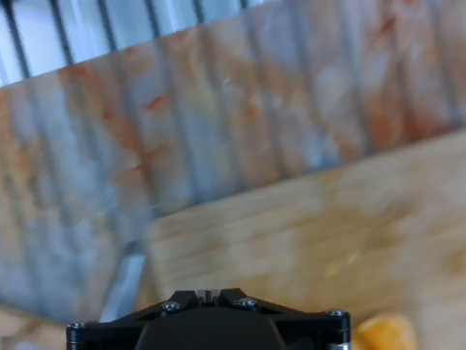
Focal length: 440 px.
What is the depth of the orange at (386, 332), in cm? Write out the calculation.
Actual span ≈ 4.6 cm
Endpoints: (358, 332), (414, 332)
Span in pixels = 414 − 358 = 56 px
Depth = focal length × actual span / span in pixels = 440 × 4.6 / 56 = 36.1 cm
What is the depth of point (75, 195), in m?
0.389
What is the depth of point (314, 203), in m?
0.378
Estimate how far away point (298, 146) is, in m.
0.388
